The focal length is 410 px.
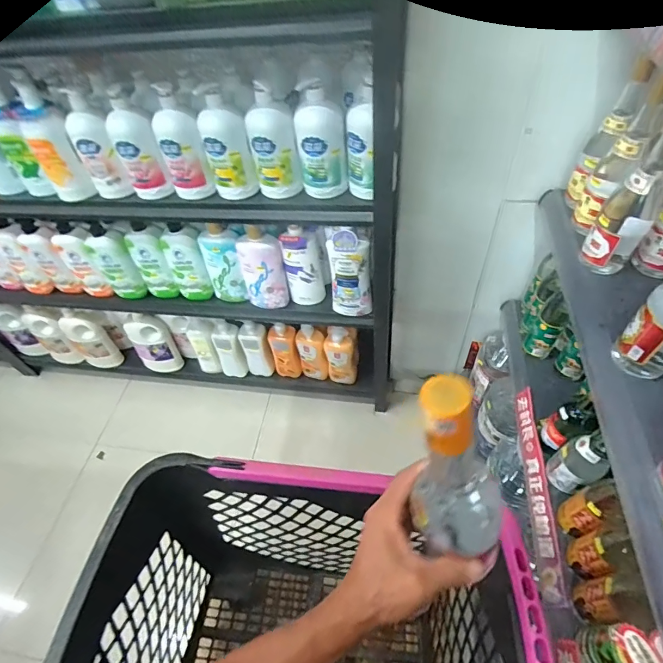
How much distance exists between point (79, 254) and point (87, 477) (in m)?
0.857

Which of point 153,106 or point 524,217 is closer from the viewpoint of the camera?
point 153,106

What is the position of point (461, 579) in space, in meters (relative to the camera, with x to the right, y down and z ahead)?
(0.106, 0.201, 0.330)

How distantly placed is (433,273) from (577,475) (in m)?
0.607

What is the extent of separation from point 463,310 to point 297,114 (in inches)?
29.21

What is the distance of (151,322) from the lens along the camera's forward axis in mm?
1385

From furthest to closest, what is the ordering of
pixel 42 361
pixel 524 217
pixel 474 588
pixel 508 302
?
pixel 42 361 > pixel 508 302 > pixel 524 217 > pixel 474 588

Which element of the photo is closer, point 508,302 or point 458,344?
point 508,302

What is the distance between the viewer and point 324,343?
128.1 cm

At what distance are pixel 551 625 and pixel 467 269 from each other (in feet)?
2.567

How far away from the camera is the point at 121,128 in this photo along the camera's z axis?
800 mm

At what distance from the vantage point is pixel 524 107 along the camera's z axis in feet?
2.549

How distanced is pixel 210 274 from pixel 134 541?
2.293ft

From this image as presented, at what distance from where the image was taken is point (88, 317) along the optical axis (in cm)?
138.4

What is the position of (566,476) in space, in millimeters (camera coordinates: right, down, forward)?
(436, 268, 757)

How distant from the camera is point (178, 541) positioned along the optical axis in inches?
28.95

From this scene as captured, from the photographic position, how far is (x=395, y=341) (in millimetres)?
1395

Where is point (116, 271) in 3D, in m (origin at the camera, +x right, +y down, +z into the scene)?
(-0.593, -0.164, 1.123)

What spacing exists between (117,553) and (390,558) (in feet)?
1.373

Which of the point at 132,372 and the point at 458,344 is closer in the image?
the point at 458,344

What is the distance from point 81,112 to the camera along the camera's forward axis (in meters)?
0.784

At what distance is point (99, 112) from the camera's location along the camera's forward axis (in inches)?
32.55

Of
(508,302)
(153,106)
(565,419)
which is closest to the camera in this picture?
(565,419)
